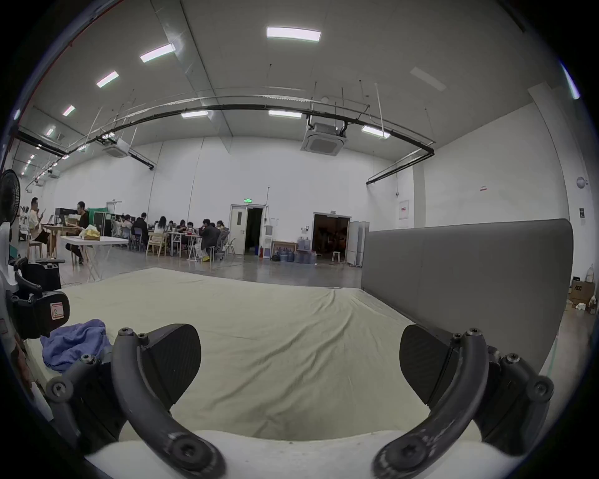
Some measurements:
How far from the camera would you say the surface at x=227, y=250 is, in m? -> Maybe 6.957m.
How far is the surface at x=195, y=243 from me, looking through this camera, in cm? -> The surface at x=195, y=243 sits about 486.0cm away.
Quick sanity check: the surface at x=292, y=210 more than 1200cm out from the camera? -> no
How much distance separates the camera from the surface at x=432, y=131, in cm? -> It's 439.4cm away.
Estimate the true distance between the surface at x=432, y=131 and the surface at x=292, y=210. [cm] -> The distance is about 645.4cm.
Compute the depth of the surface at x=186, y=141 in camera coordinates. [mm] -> Around 6542mm.
